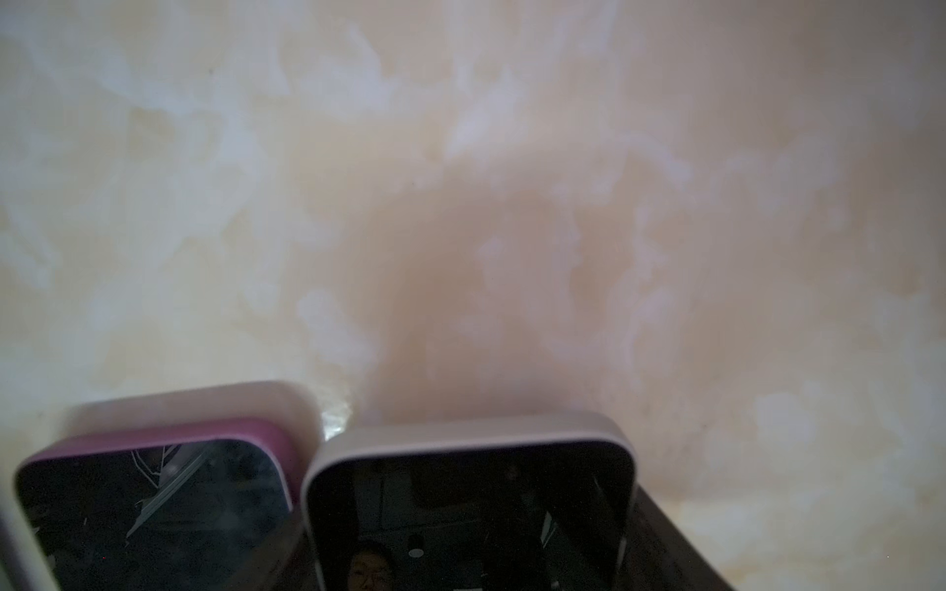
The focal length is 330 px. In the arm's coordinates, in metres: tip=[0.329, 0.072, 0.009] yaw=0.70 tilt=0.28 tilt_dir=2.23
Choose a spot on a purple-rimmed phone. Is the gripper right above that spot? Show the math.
Purple-rimmed phone: pixel (153, 501)
Spot straight below the gripper: (466, 477)
Offset right in the image ~ -0.080 m
Offset up in the image ~ 0.002 m
Image right, in the arm's axes = (cos(yaw), sin(yaw)) = (cos(0.70), sin(0.70)) = (0.765, 0.644)
Image up, in the arm's axes = (-sin(yaw), cos(yaw)) = (-0.644, 0.765)
Move = offset right * image right + offset up * image up = -0.080 * (0.765, 0.644) + 0.002 * (-0.644, 0.765) = (-0.062, -0.050) m
Goal = tip + move = (0.329, 0.072) + (-0.062, -0.050) = (0.267, 0.022) m
Length of the move = sqrt((-0.062)**2 + (-0.050)**2) = 0.080 m
Lined up (within 0.02 m)? 0.080 >= 0.02, so no
